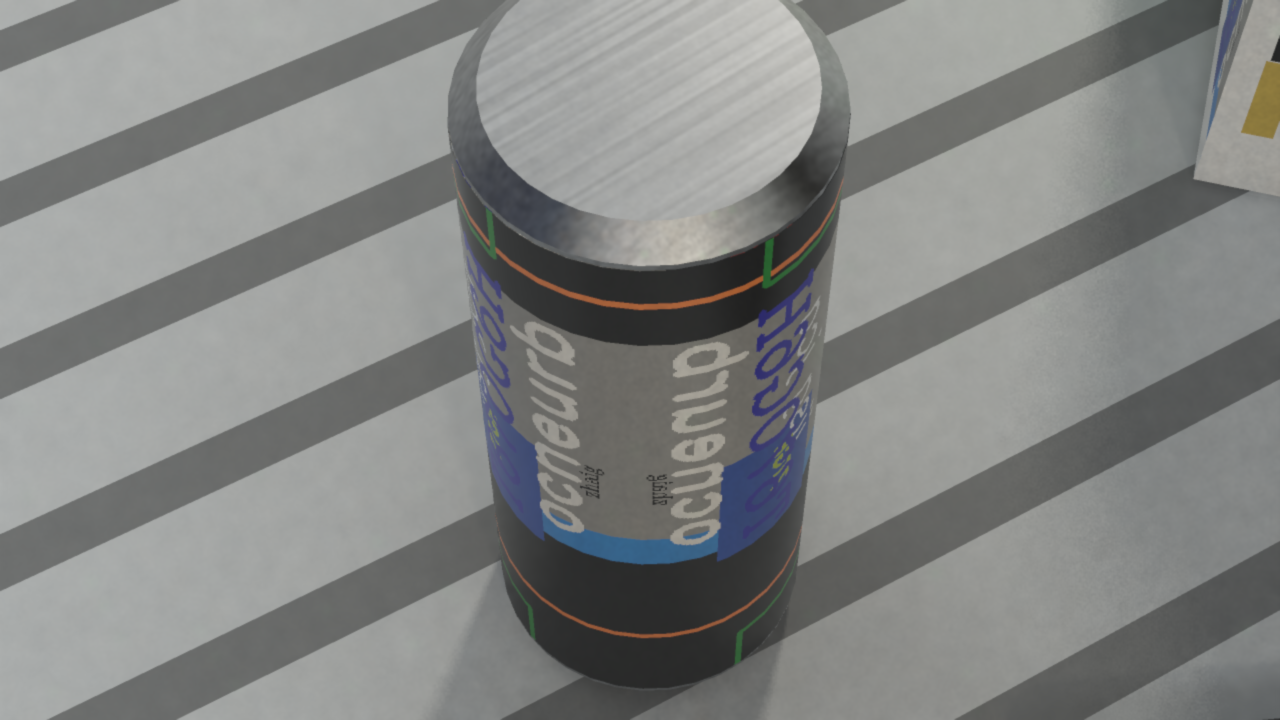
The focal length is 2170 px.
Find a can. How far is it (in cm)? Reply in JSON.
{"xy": [649, 315], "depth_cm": 28.1}
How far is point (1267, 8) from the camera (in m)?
0.40
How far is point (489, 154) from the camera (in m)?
0.28
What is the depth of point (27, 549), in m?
0.40
